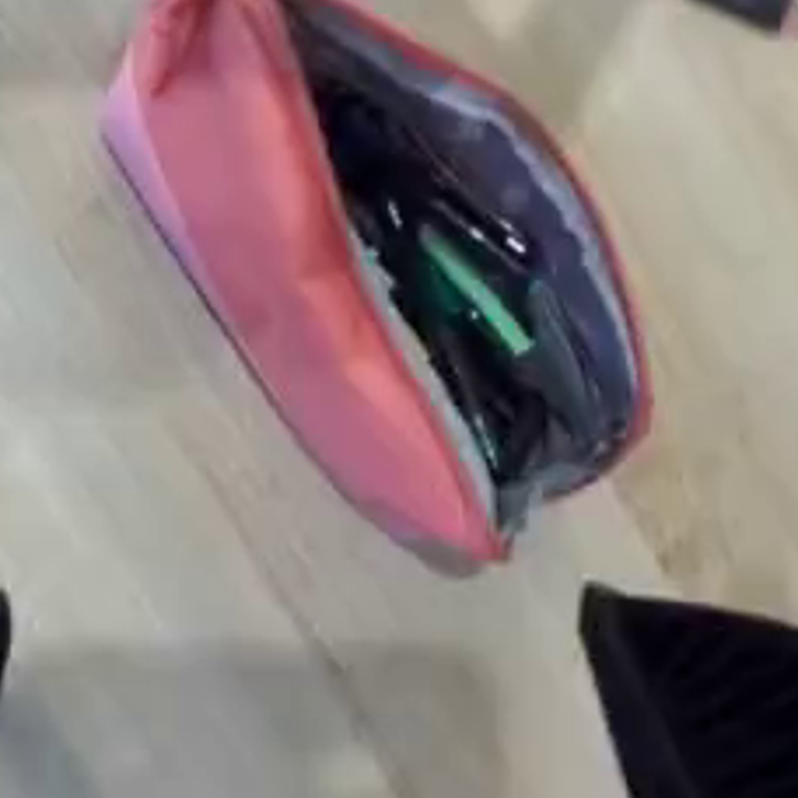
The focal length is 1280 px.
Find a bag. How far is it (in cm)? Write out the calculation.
Location: (376, 341)
Opposite edges: (235, 341), (529, 120)
Apparent size = √((529 - 235)² + (341 - 120)²) = 368 px
Physical size ≈ 12.3 cm
Distance = focal length · physical size / apparent size = 1280 · 12.3 / 368 = 42.8 cm
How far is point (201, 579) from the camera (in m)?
0.481
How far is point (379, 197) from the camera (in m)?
0.463
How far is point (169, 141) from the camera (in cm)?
43.4
